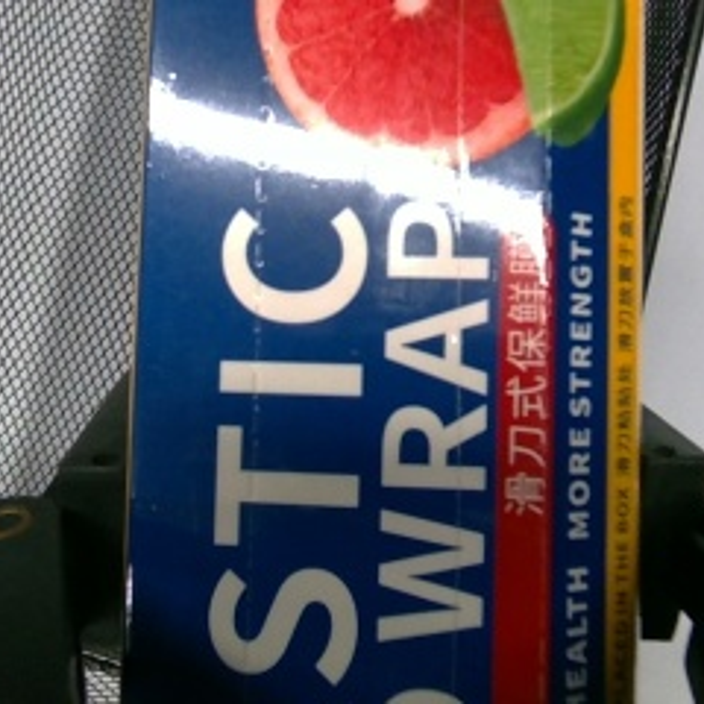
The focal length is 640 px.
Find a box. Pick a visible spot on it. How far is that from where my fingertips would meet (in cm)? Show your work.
Where the fingertips would meet: at (351, 388), depth ≈ 11.2 cm
Box: at (385, 497), depth ≈ 6.4 cm
Forward = object depth − fingertip depth = 6.4 − 11.2 = -4.8 cm
Right of the fingertips ≈ 0.0 cm
Down from the fingertips ≈ 0.8 cm
Total distance = √(forward² + right² + down²) = √((-4.8)² + 0.0² + 0.8²) = 4.9 cm
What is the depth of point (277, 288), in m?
0.066
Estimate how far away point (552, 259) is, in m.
0.064
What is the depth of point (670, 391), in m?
0.179
